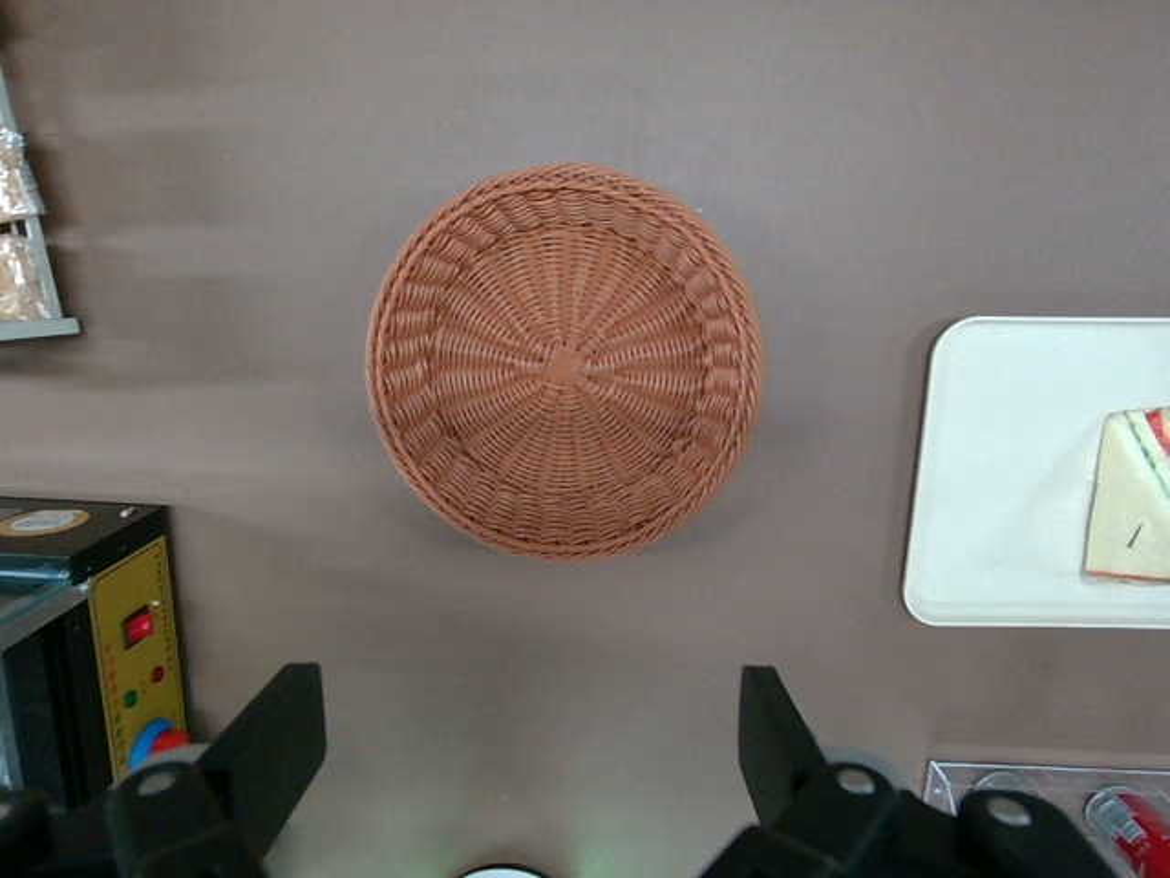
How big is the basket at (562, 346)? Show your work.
True size ≈ 28.8 cm
Edge pixels: (425, 223), (705, 502)
Size in the image = √((705 − 425)² + (502 − 223)²) = 395 px
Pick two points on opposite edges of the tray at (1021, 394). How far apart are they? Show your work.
True size ≈ 26.7 cm
Edge pixels: (1036, 627), (1039, 319)
Size in the image = √((1039 − 1036)² + (627 − 319)²) = 308 px
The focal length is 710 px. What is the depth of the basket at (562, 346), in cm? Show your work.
Depth = focal length × true size / size in the image = 710 × 28.8 / 395 = 51.8 cm
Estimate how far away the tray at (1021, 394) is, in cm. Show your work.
Depth = focal length × true size / size in the image = 710 × 26.7 / 308 = 61.5 cm
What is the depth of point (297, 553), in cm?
62.2
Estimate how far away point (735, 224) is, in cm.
54.6
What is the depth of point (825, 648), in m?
0.630
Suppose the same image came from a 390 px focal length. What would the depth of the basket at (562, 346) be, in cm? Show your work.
Depth = focal length × true size / size in the image = 390 × 28.8 / 395 = 28.4 cm
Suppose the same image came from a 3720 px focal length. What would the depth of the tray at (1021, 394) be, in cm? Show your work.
Depth = focal length × true size / size in the image = 3720 × 26.7 / 308 = 322.5 cm
